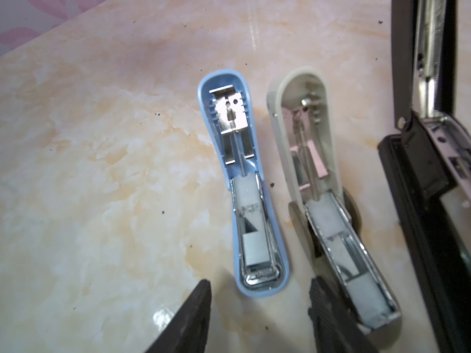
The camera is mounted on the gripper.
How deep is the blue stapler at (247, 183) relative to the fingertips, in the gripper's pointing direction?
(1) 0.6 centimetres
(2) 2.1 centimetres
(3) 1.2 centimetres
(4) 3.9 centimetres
(4)
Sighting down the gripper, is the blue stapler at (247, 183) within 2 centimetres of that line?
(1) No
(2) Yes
(1)
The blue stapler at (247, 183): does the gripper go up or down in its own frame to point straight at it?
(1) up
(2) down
(1)
